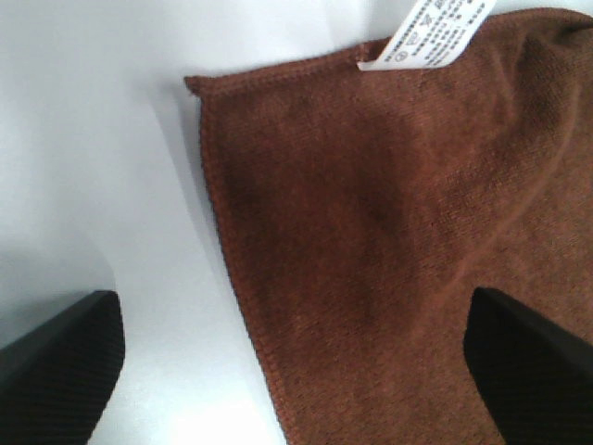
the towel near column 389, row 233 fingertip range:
2.0 in.
